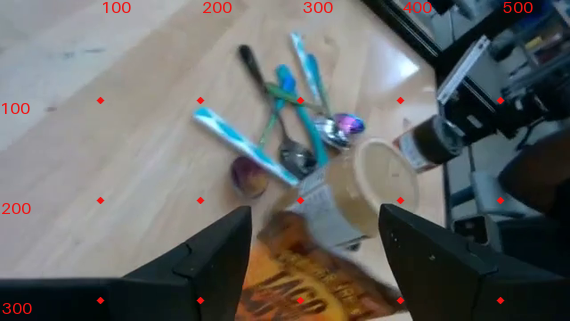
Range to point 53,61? Approximately 20.3 centimeters.
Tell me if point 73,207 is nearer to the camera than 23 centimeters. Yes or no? Yes.
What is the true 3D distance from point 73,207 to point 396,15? Approximately 63.6 centimeters.
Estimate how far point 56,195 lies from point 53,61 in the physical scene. Approximately 10.1 centimeters.
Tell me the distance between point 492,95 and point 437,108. Approximately 24.2 centimeters.
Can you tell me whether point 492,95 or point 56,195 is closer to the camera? Point 56,195.
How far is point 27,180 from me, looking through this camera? Approximately 16.6 centimeters.
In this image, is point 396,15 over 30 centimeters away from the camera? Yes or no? Yes.
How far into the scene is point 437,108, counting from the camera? Approximately 55.2 centimeters.
